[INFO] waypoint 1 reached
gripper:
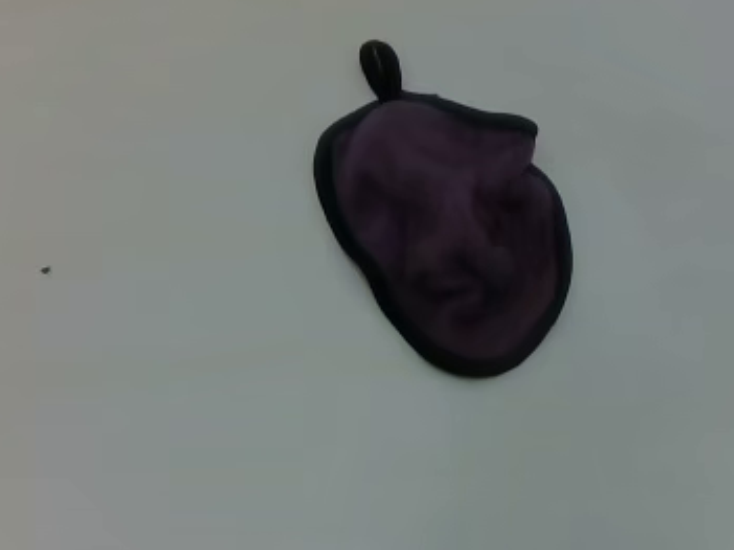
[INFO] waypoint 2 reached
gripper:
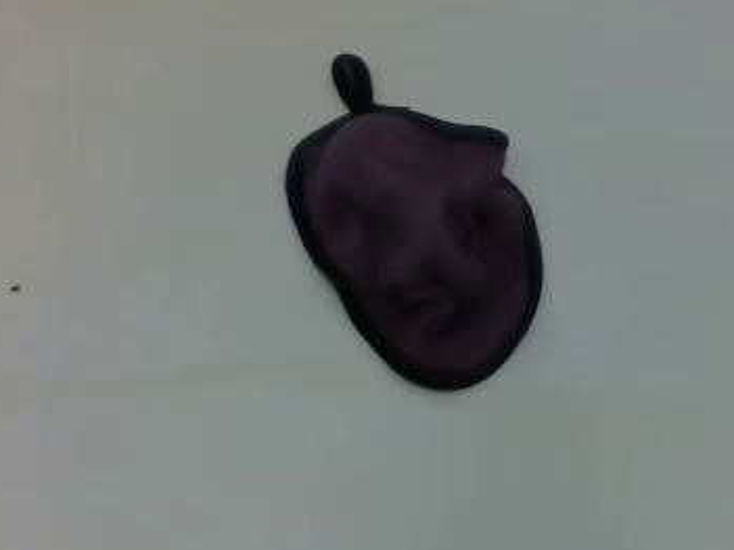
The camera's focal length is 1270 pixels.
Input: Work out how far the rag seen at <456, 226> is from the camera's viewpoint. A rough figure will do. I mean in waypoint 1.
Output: Roughly 23 inches.
